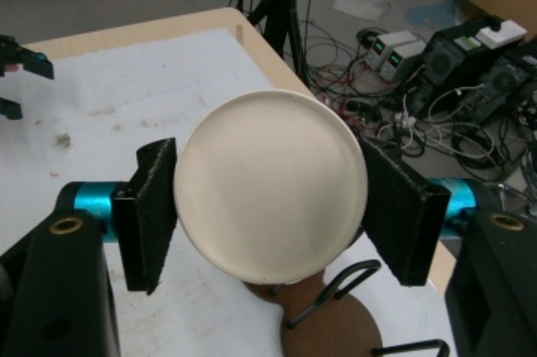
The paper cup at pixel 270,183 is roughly 6 centimetres across.
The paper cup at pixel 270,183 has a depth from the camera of 10 centimetres.
